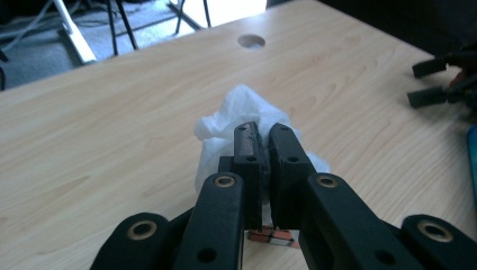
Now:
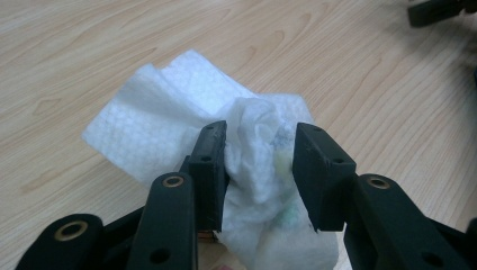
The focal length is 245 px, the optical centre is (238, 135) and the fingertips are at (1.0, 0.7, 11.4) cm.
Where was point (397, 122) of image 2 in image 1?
[401, 170]
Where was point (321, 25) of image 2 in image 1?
[343, 93]
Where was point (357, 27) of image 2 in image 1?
[372, 96]
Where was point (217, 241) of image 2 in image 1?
[271, 240]
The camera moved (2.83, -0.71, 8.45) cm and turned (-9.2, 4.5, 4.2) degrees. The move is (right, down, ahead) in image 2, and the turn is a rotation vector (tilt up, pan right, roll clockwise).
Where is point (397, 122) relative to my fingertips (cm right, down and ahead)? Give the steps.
Same point in image 1: (401, 170)
Lens distortion: small
Without the rotation = (401, 170) rotated by (9.2, -4.5, -4.2) degrees = (374, 119)
Shift in x = 374 - 397 = -23 px
Pixels from centre = 374 - 238 = 136 px
Depth = (focal length × move right - pixels from centre × move ahead) / shift = (245 × 2.83 - 136 × 8.45) / (-23) = (693.35 - 1149.2) / (-23) = -455.85 / (-23) = 19.8 cm
Right of the camera ≈ 13.0 cm
Down from the camera ≈ -1.1 cm
Offset = (right, down, depth) - fingertips = (13.0, -1.1, 19.8) - (1.0, 0.7, 11.4) = (12.0, -1.8, 8.4) cm
Between the fingers? no
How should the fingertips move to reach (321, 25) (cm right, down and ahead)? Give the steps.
Same point in image 1: (343, 93)
Lens distortion: small
Without the rotation = (343, 93) rotated by (9.2, -4.5, -4.2) degrees = (320, 46)
Shift in y = 46 - 25 = 21 px
Pixels from centre = 46 - 135 = -89 px
Depth = (focal length × move down - pixels from centre × move ahead) / shift = (245 × (-0.71) - (-89) × 8.45) / 21 = (-173.95 - (-752.05)) / 21 = 578.1 / 21 = 27.5 cm
Right of the camera ≈ 9.3 cm
Down from the camera ≈ -12.5 cm
Offset = (right, down, depth) - fingertips = (9.3, -12.5, 27.5) - (1.0, 0.7, 11.4) = (8.3, -13.2, 16.1) cm
Between the fingers? no
